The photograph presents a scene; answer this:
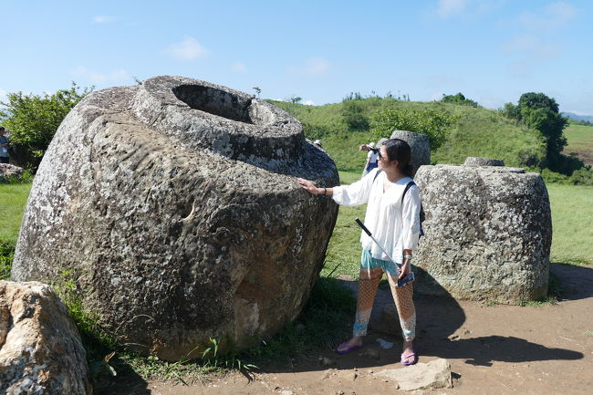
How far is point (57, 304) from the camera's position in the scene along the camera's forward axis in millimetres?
3527

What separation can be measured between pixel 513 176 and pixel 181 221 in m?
4.58

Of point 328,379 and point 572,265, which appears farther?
point 572,265

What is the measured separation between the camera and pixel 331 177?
199 inches

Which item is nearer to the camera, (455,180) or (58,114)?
(455,180)

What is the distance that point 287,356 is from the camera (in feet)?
14.7

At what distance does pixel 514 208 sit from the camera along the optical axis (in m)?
6.47

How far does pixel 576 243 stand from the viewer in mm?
10281

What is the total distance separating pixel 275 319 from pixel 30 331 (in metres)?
2.04

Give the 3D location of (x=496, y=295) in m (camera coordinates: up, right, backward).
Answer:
(-1.25, 2.56, -6.51)

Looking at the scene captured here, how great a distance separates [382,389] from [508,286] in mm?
3107

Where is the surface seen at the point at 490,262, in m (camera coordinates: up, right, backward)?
(-0.83, 2.49, -6.54)

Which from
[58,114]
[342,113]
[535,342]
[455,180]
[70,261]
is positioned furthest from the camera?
[342,113]

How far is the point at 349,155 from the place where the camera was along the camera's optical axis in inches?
1169

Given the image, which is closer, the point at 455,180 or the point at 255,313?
the point at 255,313

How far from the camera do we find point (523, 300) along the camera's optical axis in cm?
651

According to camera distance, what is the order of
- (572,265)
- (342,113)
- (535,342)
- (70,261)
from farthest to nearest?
(342,113) > (572,265) > (535,342) > (70,261)

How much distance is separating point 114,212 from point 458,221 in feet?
14.5

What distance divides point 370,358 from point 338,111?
3208 centimetres

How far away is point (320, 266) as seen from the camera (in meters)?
5.20

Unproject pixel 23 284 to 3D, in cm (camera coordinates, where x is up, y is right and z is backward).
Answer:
(-59, -185, -346)

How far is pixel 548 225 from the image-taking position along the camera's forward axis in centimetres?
666

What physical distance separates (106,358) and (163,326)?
0.48 m
